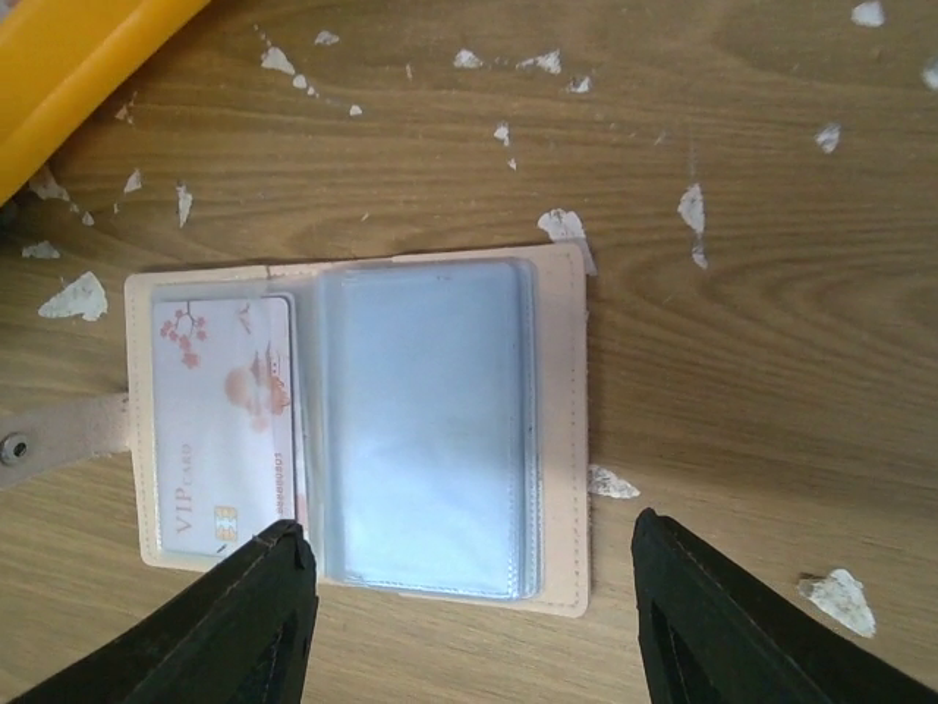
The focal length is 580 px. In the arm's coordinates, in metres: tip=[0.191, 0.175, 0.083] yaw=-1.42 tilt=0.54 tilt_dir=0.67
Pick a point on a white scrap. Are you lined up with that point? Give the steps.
White scrap: at (836, 594)
Spot straight below the gripper: (546, 469)
Offset right in the image ≈ 0.075 m
Offset up in the image ≈ -0.031 m
Image right, in the arm's axes = (cos(yaw), sin(yaw)) = (cos(-1.42), sin(-1.42)) = (0.150, -0.989)
Image up, in the arm's axes = (-sin(yaw), cos(yaw)) = (0.989, 0.150)
Move = offset right × image right + offset up × image up = 0.075 × (0.150, -0.989) + (-0.031) × (0.989, 0.150) = (-0.019, -0.079) m
Goal = tip + move = (0.191, 0.175) + (-0.019, -0.079) = (0.172, 0.096) m
Length of the move = √((-0.019)² + (-0.079)²) = 0.081 m
Lined up (within 0.02 m)? 0.081 ≥ 0.02, so no
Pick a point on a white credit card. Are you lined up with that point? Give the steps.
White credit card: at (223, 365)
Spot straight below the gripper: (546, 469)
Offset right in the image ≈ -0.105 m
Offset up in the image ≈ 0.030 m
Image right, in the arm's axes = (cos(yaw), sin(yaw)) = (cos(-1.42), sin(-1.42)) = (0.150, -0.989)
Image up, in the arm's axes = (-sin(yaw), cos(yaw)) = (0.989, 0.150)
Move = offset right × image right + offset up × image up = -0.105 × (0.150, -0.989) + 0.030 × (0.989, 0.150) = (0.014, 0.108) m
Goal = tip + move = (0.191, 0.175) + (0.014, 0.108) = (0.205, 0.283) m
Length of the move = √(0.014² + 0.108²) = 0.109 m
Lined up (within 0.02 m)? 0.109 ≥ 0.02, so no
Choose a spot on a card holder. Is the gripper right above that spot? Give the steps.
Card holder: at (396, 407)
Spot straight below the gripper: (546, 469)
Offset right in the image ≈ -0.044 m
Offset up in the image ≈ 0.018 m
Image right, in the arm's axes = (cos(yaw), sin(yaw)) = (cos(-1.42), sin(-1.42)) = (0.150, -0.989)
Image up, in the arm's axes = (-sin(yaw), cos(yaw)) = (0.989, 0.150)
Move = offset right × image right + offset up × image up = -0.044 × (0.150, -0.989) + 0.018 × (0.989, 0.150) = (0.011, 0.046) m
Goal = tip + move = (0.191, 0.175) + (0.011, 0.046) = (0.202, 0.221) m
Length of the move = √(0.011² + 0.046²) = 0.047 m
Lined up (within 0.02 m)? 0.047 ≥ 0.02, so no
